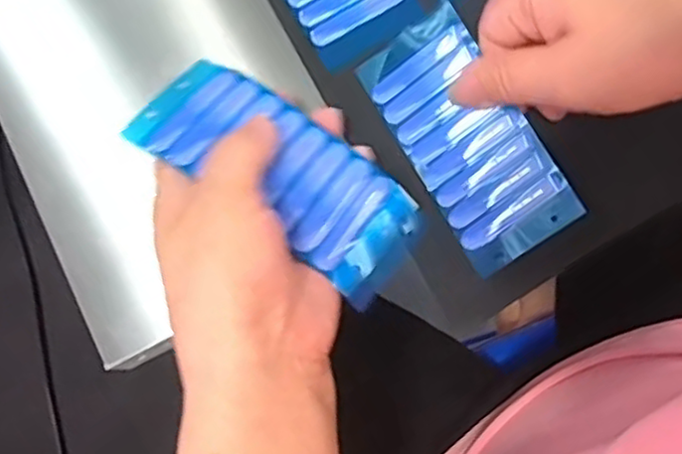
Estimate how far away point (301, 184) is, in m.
0.28
